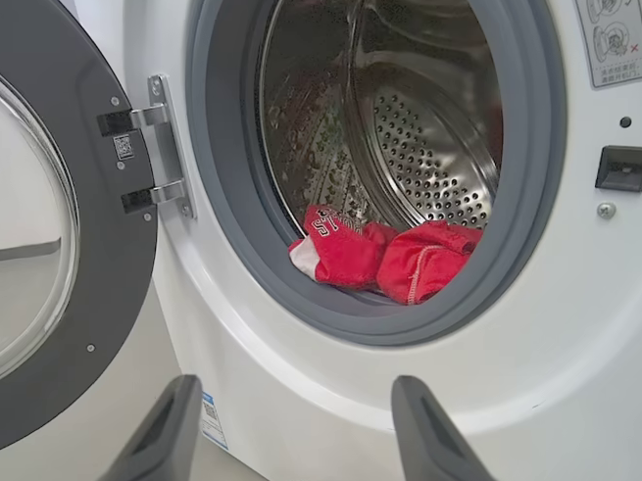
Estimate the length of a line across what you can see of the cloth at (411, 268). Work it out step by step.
Actual size ≈ 8.3 cm
Endpoints: (387, 294), (455, 225)
Size in pixels = √((455 − 387)² + (294 − 225)²) = 97 px
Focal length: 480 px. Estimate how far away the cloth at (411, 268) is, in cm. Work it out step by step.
Depth = focal length × actual size ÷ size in pixels = 480 × 8.3 ÷ 97 = 41.1 cm
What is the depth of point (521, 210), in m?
0.274
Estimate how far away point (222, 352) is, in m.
0.567
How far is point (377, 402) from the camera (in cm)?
43.5
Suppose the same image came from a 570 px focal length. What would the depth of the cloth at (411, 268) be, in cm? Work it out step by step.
Depth = focal length × actual size ÷ size in pixels = 570 × 8.3 ÷ 97 = 48.8 cm
